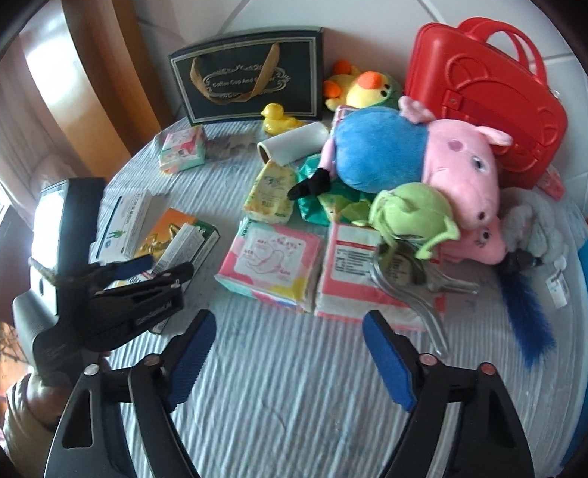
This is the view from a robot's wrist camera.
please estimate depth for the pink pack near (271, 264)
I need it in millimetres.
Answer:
205 mm
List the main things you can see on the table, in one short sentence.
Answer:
There are plush toys, a yellow duck, a white roll, several small packs and boxes, a metal tool, a black bag or box with a tan ribbon handle, and a red case.
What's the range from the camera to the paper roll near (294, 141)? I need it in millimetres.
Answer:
303 mm
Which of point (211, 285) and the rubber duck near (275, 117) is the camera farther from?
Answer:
the rubber duck near (275, 117)
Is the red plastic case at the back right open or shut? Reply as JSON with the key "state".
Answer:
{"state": "shut"}
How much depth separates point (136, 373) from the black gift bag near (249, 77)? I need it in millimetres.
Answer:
239 mm
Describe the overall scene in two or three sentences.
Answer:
A cluttered tabletop with a striped covering holds soft toys, small packs and boxes, and a pair of metal tongs or a similar tool. Black gripper jaws reach in from the bottom edge, and another dark device is held by a hand at the left. The soft toys are piled up on the right side of the table.
